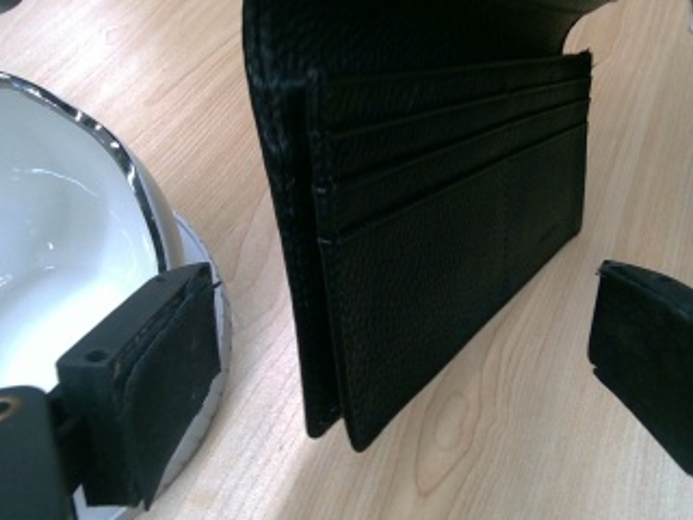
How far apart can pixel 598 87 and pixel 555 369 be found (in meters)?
0.192

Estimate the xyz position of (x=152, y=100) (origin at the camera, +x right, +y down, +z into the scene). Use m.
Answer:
(-0.114, -0.094, 0.278)

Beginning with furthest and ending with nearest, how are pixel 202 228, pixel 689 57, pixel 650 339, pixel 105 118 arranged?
1. pixel 689 57
2. pixel 105 118
3. pixel 202 228
4. pixel 650 339

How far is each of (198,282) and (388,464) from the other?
135mm

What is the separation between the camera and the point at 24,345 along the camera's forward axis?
192 millimetres

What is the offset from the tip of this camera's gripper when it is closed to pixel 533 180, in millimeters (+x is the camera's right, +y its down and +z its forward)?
(65, -40, 76)

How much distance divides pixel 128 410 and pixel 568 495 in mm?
185

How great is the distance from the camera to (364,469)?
7.46 inches

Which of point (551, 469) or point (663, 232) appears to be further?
point (663, 232)

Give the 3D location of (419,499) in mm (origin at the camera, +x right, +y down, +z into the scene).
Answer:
(29, 95, 185)

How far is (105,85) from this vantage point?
0.282 meters

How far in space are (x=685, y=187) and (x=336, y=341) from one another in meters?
0.251

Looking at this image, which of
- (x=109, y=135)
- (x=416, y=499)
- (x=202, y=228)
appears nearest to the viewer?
(x=109, y=135)

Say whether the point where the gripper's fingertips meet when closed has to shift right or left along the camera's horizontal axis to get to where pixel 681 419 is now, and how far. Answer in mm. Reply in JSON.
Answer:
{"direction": "right", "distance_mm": 41}

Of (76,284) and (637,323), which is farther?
(76,284)

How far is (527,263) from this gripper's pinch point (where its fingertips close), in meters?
0.112

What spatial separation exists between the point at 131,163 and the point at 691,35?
375 mm

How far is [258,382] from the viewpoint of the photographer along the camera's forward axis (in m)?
0.204

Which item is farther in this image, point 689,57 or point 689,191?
point 689,57

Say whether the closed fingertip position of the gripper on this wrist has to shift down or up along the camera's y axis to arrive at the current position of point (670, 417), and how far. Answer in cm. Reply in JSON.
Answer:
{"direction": "down", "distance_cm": 1.8}

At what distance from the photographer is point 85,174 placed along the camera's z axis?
175 mm

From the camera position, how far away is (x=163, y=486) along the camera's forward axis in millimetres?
183

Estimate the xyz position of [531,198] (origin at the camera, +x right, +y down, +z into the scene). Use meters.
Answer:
(0.076, -0.025, 0.191)

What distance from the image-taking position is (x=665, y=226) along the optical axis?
0.247 meters

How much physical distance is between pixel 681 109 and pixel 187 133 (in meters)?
0.300

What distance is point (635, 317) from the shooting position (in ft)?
0.269

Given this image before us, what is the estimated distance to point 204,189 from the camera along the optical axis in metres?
0.250
